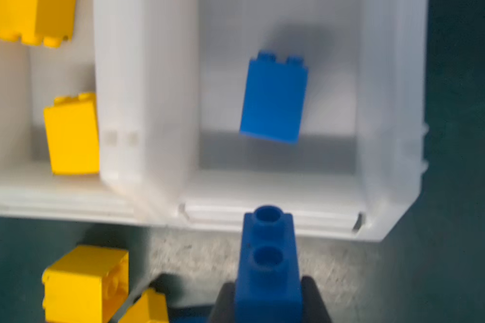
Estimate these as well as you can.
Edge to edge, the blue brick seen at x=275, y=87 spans 3.2 cm.
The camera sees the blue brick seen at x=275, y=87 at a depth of 17.4 cm.
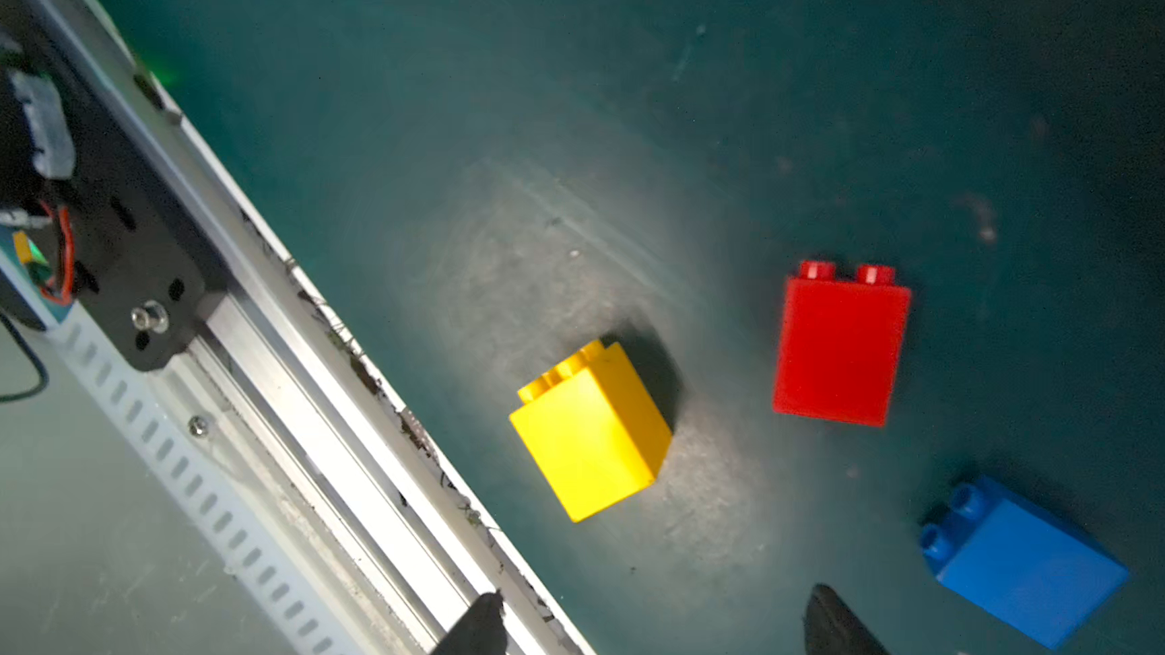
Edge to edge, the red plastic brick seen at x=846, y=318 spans 3.3 cm.
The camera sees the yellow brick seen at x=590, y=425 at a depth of 13.5 cm.
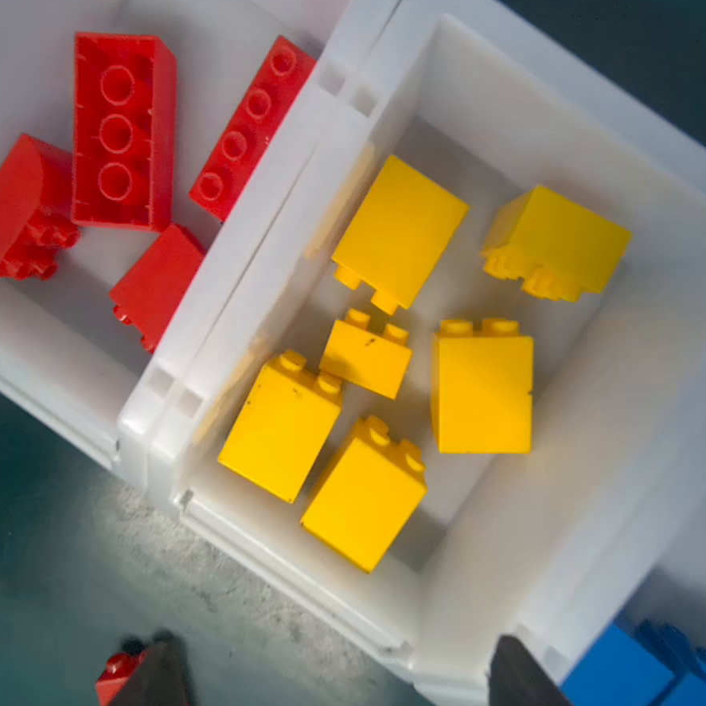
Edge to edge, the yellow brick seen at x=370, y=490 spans 3.5 cm.
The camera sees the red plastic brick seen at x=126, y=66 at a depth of 19.5 cm.
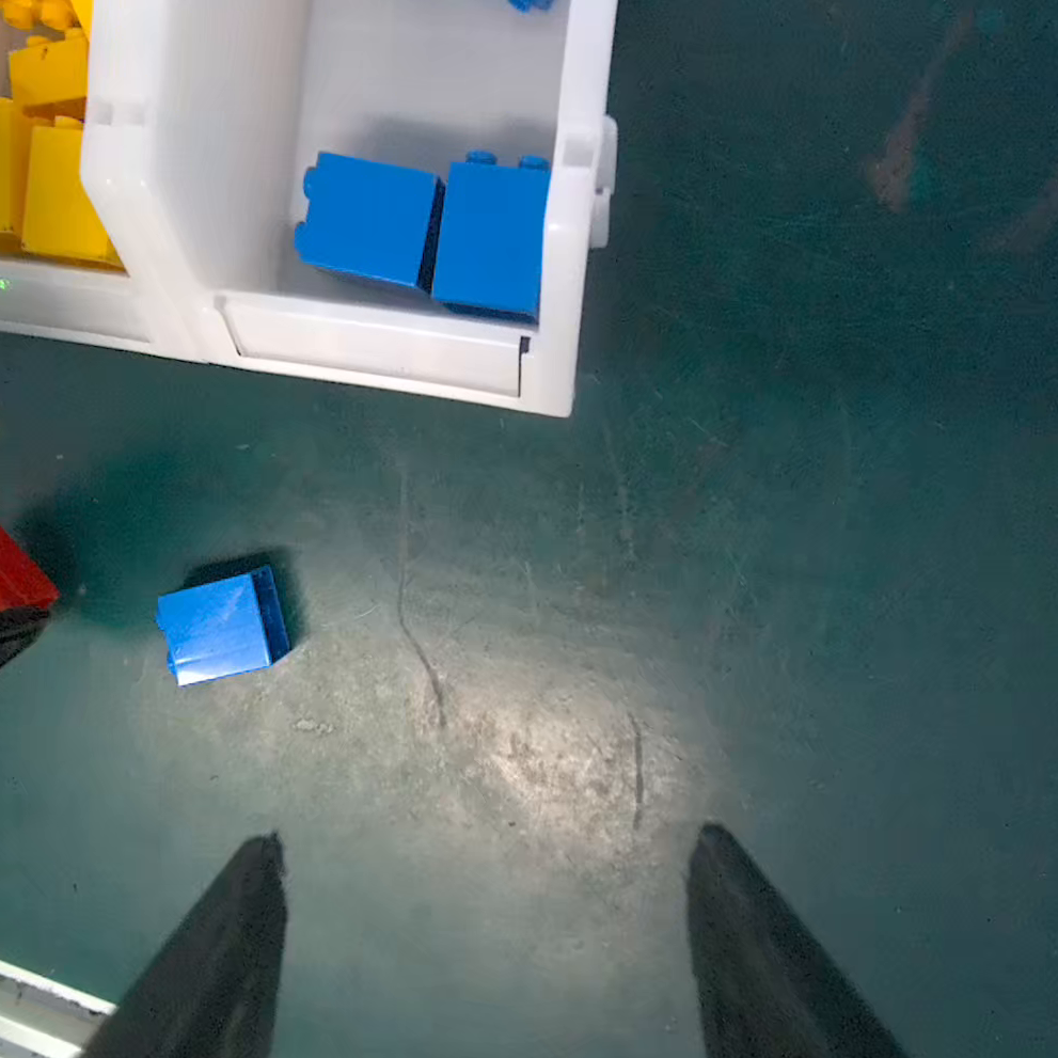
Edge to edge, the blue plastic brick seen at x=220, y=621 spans 4.1 cm.
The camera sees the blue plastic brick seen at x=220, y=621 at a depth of 25.5 cm.
